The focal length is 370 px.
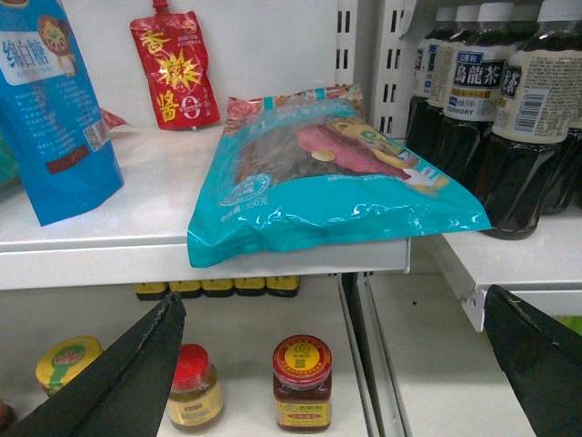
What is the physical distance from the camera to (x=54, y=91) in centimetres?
28.8

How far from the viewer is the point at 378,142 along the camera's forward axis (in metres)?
0.36

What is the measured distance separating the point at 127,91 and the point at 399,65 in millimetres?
406

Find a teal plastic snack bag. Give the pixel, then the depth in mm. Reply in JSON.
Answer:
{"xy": [327, 177], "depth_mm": 273}

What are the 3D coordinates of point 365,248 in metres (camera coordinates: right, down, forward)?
(0.047, 0.013, 0.266)

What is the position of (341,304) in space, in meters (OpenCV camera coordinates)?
(0.078, 0.137, 0.683)

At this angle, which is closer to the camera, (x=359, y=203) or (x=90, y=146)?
(x=359, y=203)

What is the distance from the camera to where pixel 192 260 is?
252 millimetres

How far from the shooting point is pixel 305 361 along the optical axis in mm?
434

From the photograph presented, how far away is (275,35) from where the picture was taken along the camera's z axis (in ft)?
1.70

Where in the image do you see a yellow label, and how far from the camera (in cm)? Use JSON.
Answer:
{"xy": [304, 416], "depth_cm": 44.2}

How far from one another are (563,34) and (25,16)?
414 millimetres

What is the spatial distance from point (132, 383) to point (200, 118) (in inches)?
20.17

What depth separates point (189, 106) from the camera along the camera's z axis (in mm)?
524

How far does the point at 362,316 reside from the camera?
620 mm

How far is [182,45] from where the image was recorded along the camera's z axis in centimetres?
50.0

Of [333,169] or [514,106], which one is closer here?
[333,169]

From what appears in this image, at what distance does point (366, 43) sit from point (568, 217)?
1.208ft

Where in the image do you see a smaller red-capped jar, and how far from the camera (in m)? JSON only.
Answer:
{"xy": [193, 387], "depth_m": 0.422}
